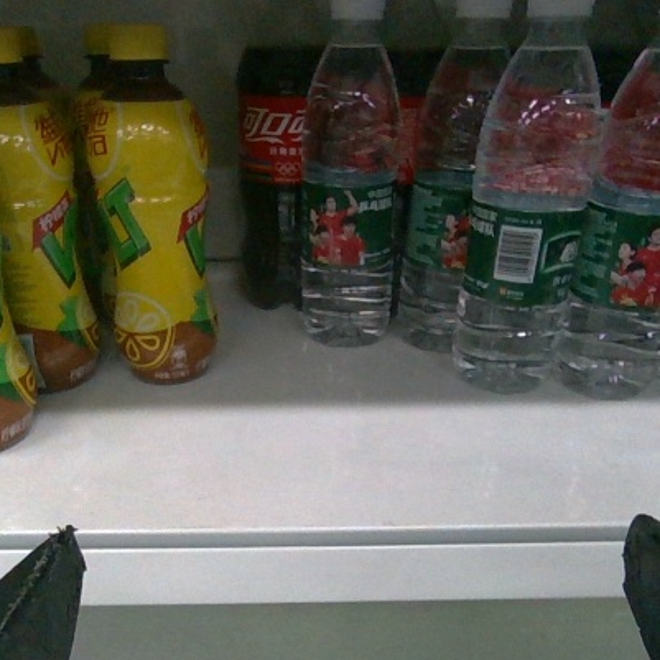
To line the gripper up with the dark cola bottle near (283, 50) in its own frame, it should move 1 cm to the left and 6 cm up.
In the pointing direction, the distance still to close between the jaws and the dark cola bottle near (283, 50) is 43 cm.
